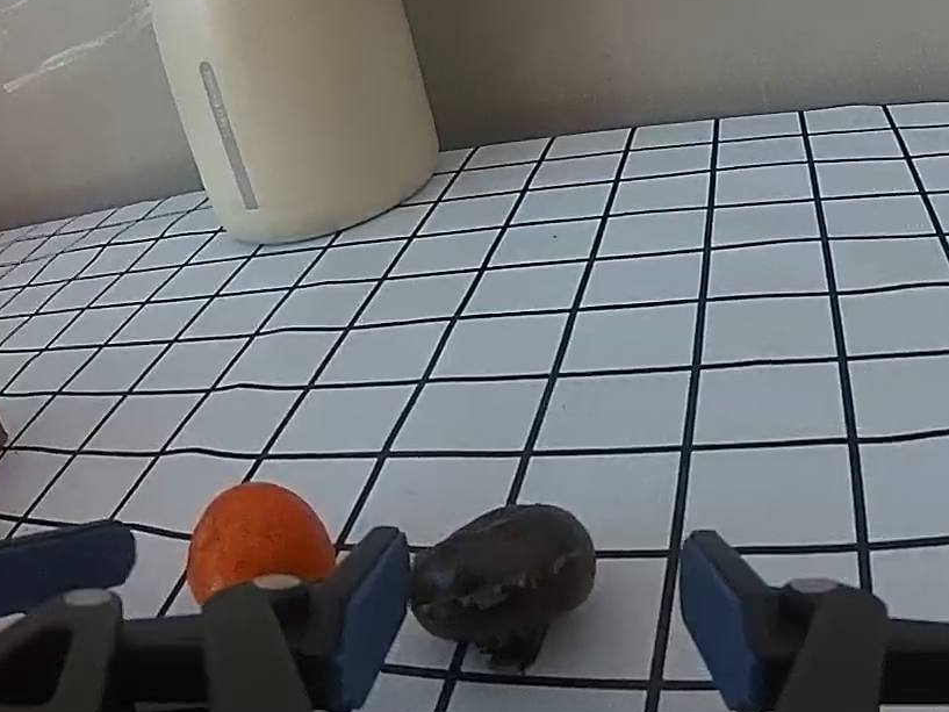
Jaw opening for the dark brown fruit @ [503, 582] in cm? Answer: 3.8 cm
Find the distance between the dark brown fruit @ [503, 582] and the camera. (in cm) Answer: 17.5 cm
